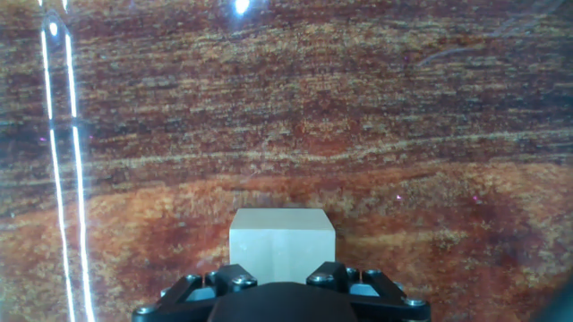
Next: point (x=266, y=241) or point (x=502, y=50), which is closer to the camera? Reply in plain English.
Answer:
Should be point (x=266, y=241).
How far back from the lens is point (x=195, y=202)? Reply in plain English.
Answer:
Roughly 280 mm.
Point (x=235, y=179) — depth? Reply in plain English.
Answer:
About 281 mm.
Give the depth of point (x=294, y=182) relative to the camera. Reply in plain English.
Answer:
Approximately 283 mm.
